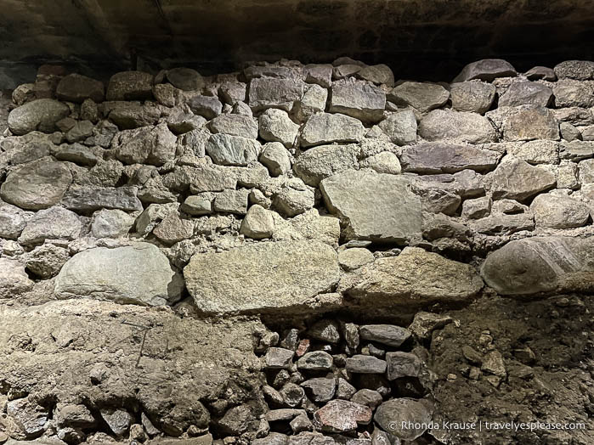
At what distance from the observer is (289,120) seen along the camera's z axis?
1573mm

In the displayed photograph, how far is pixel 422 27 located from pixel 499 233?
0.92 m

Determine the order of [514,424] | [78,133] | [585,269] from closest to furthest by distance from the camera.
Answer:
[514,424] → [585,269] → [78,133]

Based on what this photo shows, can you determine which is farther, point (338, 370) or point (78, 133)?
point (78, 133)

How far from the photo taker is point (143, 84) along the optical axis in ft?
5.42

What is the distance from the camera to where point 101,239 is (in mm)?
1354

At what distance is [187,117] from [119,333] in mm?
821

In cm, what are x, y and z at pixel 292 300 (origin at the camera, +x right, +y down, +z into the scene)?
(-1, 22, 117)

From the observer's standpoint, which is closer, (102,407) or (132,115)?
(102,407)

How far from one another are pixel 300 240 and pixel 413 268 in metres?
0.35

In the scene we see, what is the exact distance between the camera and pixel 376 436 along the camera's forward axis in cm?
104

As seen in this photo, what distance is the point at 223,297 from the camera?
1.20m

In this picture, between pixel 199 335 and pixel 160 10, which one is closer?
pixel 199 335

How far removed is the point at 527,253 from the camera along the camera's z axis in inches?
47.8

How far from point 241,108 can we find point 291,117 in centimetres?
19

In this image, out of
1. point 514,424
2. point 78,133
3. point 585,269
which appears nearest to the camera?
point 514,424

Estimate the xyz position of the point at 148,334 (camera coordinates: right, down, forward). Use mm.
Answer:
(-408, 307, 1156)

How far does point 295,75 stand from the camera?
1652 millimetres

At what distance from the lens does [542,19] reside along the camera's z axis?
1660 millimetres

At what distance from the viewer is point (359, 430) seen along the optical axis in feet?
3.49

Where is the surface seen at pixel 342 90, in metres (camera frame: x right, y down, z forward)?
(0.17, -0.50, 1.60)

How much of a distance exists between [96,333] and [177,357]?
24 cm

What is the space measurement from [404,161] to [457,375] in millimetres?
714
